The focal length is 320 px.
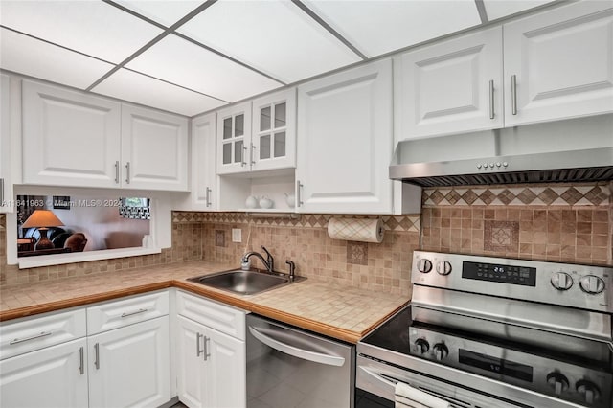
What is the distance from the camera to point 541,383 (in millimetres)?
919

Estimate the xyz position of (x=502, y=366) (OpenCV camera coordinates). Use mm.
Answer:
(634, 525, 1026)

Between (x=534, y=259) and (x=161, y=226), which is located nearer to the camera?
(x=534, y=259)

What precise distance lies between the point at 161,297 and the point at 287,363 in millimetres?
1045

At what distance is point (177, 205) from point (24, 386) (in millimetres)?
1460

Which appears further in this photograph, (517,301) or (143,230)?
(143,230)

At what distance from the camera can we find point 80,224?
231 centimetres

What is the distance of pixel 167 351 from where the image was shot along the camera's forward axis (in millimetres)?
2068

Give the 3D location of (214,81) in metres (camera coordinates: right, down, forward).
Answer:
(-0.52, -0.69, 1.79)

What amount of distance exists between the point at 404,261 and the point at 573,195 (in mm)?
790

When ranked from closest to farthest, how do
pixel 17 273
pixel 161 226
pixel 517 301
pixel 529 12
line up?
pixel 529 12
pixel 517 301
pixel 17 273
pixel 161 226

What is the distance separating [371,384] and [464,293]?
0.64m

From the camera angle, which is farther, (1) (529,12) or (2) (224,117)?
(2) (224,117)

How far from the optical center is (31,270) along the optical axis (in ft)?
6.63

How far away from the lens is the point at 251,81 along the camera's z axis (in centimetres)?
179

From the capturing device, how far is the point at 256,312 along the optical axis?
160cm

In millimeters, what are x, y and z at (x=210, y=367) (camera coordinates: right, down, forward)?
(-567, 961, 1866)

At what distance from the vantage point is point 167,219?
8.89 feet

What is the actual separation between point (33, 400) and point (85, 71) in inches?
65.9

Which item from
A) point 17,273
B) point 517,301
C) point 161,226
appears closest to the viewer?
point 517,301

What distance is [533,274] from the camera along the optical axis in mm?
1342

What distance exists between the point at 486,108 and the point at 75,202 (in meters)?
2.59

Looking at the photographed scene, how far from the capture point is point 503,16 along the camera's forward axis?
1184 mm
